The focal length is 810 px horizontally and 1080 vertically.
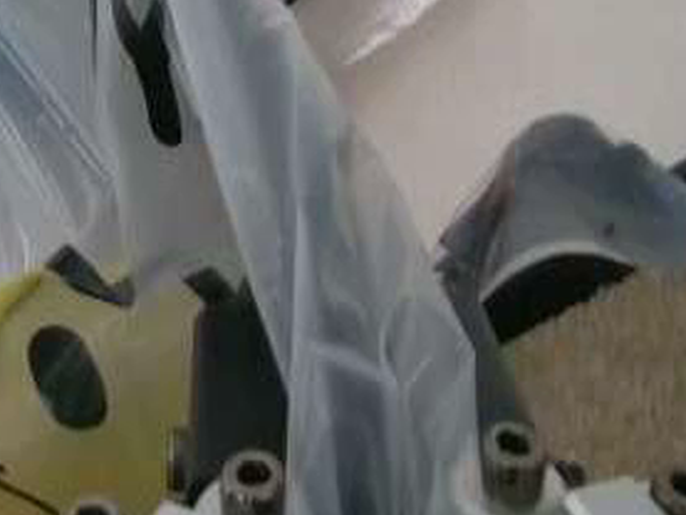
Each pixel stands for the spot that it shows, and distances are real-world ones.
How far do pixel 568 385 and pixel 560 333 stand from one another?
0.099 feet

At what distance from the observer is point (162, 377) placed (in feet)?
0.452

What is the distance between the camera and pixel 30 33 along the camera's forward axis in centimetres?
13.7

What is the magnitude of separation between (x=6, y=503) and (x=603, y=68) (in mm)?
416

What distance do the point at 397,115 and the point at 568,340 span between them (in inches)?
7.10

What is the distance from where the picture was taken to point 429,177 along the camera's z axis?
50.7 centimetres

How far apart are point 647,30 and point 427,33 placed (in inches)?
4.89

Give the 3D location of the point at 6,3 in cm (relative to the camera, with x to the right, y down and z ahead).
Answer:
(-6.0, -3.4, 13.7)

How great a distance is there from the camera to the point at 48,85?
139 mm

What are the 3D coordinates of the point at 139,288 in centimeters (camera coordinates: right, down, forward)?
(-3.5, 0.4, 13.4)

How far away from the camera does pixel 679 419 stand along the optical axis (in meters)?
0.510

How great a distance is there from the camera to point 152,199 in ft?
0.424

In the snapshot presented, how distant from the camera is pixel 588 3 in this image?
0.461 m

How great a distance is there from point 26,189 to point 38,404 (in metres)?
0.031

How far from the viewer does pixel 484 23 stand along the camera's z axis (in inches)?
18.05

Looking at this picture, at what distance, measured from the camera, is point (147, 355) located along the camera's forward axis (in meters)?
0.137

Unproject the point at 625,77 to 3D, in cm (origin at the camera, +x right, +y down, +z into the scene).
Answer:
(16.0, -7.7, 48.9)
